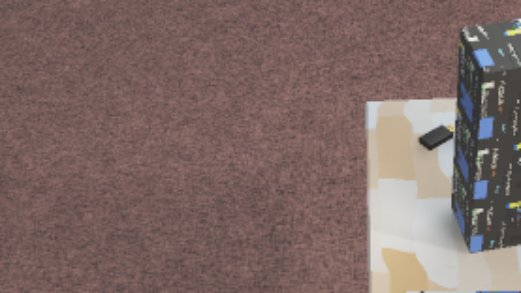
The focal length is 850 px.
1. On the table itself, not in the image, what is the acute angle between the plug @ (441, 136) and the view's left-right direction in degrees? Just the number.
33
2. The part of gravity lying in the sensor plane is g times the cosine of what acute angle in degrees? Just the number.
41
